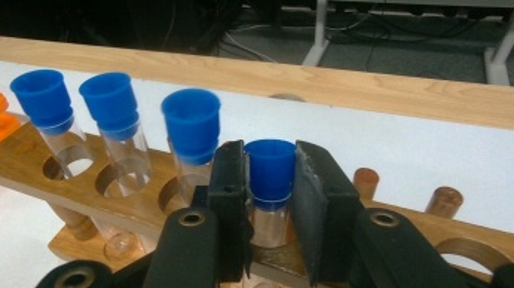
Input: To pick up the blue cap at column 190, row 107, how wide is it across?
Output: Close to 0.6 inches.
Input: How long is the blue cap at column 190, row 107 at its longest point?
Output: It's 0.8 inches long.
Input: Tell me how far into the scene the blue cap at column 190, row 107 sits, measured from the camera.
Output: It's about 3.5 inches away.
